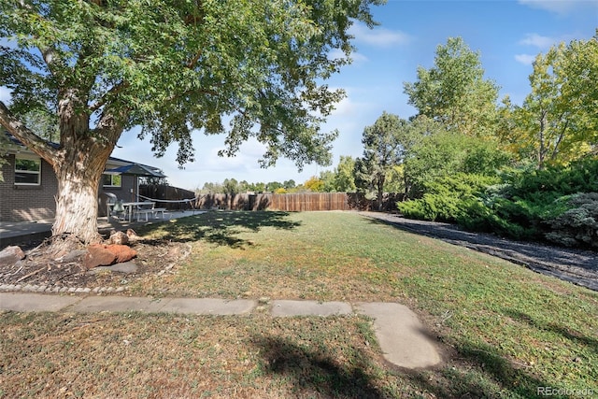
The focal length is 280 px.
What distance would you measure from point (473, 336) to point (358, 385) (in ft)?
4.51

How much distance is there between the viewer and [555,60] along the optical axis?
55.7ft

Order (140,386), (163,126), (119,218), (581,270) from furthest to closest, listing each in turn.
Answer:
(119,218) → (163,126) → (581,270) → (140,386)

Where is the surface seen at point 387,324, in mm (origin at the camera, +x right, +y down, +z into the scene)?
(900, 1277, 2902)

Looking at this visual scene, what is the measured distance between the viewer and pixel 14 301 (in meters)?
3.43

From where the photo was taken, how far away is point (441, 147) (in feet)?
50.5

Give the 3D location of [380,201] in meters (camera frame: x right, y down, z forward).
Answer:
(5.72, 0.13, 19.92)

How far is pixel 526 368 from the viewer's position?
2.19 m

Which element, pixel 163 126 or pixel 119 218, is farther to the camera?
pixel 119 218

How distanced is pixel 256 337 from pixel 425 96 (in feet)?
88.8

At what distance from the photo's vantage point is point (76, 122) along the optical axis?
204 inches

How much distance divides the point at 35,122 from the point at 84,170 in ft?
63.3

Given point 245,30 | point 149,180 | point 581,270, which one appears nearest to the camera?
point 245,30

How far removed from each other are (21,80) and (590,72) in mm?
22232

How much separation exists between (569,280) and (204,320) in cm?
558

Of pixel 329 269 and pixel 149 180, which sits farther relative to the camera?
pixel 149 180

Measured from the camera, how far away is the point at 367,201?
20.5 meters

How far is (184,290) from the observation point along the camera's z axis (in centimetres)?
383

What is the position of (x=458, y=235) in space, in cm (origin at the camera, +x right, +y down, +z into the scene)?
(517, 115, 924)

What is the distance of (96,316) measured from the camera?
9.89 feet

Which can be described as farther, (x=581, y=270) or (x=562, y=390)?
(x=581, y=270)

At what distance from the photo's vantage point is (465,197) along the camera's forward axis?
12180mm

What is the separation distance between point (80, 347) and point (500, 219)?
10175 mm
